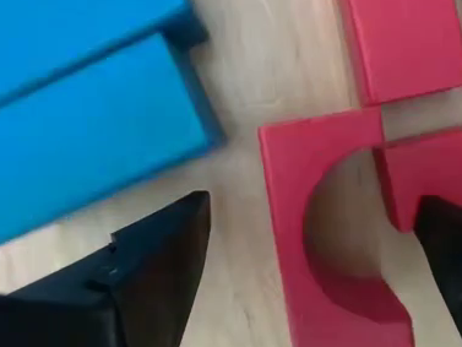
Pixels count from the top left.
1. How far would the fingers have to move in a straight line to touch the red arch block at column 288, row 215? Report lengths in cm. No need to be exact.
2 cm
